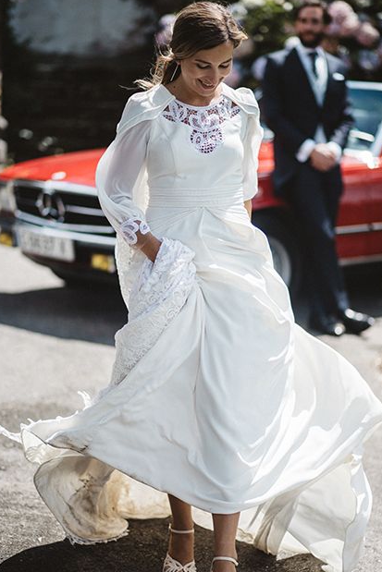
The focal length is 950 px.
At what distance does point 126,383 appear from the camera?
126 inches

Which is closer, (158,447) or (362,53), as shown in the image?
(158,447)

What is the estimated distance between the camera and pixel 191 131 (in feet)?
10.9

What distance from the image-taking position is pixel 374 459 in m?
4.68

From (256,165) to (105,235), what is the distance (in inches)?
118

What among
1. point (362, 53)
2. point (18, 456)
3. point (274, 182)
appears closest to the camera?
point (18, 456)

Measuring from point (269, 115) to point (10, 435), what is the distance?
389 cm

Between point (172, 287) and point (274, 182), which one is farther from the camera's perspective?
point (274, 182)

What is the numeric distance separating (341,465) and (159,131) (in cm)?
140

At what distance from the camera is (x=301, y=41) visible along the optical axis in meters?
6.73

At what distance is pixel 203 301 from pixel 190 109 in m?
0.68

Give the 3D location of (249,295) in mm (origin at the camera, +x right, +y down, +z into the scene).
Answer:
(205, 33, 3347)

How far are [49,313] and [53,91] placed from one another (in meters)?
8.30

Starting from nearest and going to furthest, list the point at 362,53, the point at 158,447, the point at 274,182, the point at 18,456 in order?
1. the point at 158,447
2. the point at 18,456
3. the point at 274,182
4. the point at 362,53

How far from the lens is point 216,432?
10.3 ft

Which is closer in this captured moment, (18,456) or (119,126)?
(119,126)

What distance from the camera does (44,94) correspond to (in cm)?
1449

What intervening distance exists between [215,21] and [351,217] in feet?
13.4

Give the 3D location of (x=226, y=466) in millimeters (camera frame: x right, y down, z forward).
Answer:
(115, 592, 3113)

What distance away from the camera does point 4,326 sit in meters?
6.62

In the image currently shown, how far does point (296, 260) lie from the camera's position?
7054 millimetres

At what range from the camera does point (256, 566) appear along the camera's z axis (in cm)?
352

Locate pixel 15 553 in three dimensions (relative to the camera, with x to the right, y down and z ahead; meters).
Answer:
(-0.65, 0.99, 3.49)
